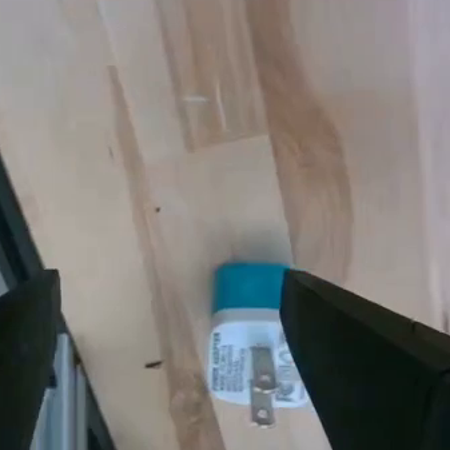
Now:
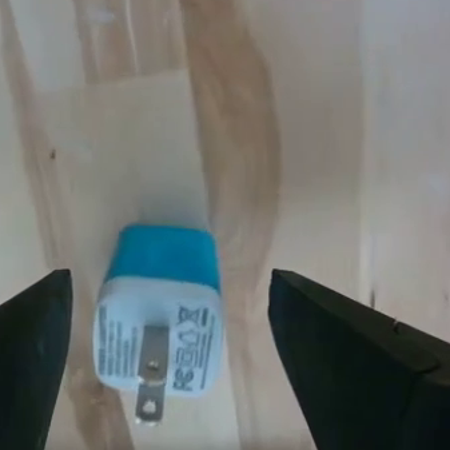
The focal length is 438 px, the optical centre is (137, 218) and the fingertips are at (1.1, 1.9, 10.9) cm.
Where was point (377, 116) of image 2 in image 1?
[434, 163]
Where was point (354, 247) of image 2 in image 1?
[424, 274]
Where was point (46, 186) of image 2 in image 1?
[151, 235]
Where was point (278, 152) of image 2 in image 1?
[349, 197]
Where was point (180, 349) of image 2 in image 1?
[281, 366]
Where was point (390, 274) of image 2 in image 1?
out of view
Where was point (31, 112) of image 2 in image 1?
[140, 177]
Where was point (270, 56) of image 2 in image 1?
[337, 120]
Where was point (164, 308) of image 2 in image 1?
[267, 332]
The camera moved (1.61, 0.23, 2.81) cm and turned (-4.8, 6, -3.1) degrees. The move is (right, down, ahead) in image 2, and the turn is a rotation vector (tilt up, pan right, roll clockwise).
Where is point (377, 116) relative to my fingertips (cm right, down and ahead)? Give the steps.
Same point in image 1: (434, 163)
Lens distortion: small
With the camera's turn undone = (434, 163) rotated by (4.8, -6, 3.1) degrees = (378, 144)
Parallax in y = 144 − 116 = 28 px
Pixels from centre = 144 − 218 = -74 px
Depth = (focal length × move down − pixels from centre × move ahead) ÷ parallax = (438 × 0.23 − (-74) × 2.81) ÷ 28 = (100.74 − (-207.94)) ÷ 28 = 308.68 ÷ 28 = 11.0 cm
Right of the camera = (x − centre x) × depth ÷ focal length = (377 − 137) × 11.0 ÷ 438 = 6.0 cm
Down from the camera = (y − centre y) × depth ÷ focal length = (116 − 218) × 11.0 ÷ 438 = -2.6 cm
Offset = (right, down, depth) − fingertips = (6.0, -2.6, 11.0) − (1.1, 1.9, 10.9) = (4.9, -4.5, 0.1) cm
Is that point where the fingertips would close? no
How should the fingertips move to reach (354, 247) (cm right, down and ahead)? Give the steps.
Same point in image 1: (424, 274)
Lens distortion: small
With the camera's turn undone = (424, 274) rotated by (4.8, -6, 3.1) degrees = (358, 248)
Parallax in x = 358 − 354 = 4 px, too small to triangulate
Depth ≈ 12.9 cm
Right of the camera = (x − centre x) × depth ÷ focal length = (354 − 137) × 12.9 ÷ 438 = 6.4 cm
Down from the camera = (y − centre y) × depth ÷ focal length = (247 − 218) × 12.9 ÷ 438 = 0.9 cm
Offset = (right, down, depth) − fingertips = (6.4, 0.9, 12.9) − (1.1, 1.9, 10.9) = (5.3, -1.0, 2.0) cm
Is that point where the fingertips would close? no
